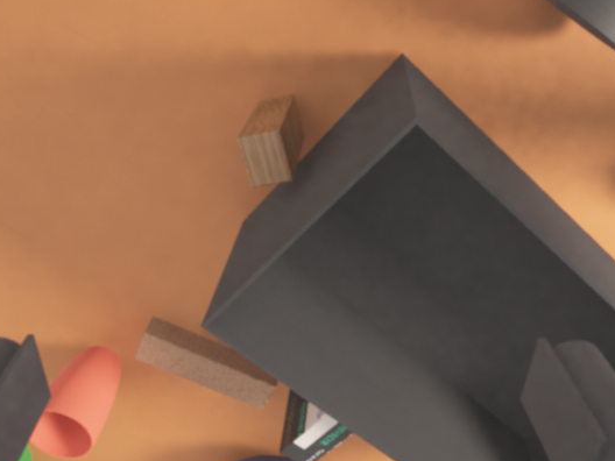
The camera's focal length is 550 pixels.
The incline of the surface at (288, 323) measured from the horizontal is 90 deg.
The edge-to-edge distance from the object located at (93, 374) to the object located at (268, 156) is 228 mm.
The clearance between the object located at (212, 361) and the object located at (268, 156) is 176 mm.
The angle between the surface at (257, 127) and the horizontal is 90 deg.
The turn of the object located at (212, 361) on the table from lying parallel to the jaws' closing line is 24 deg.
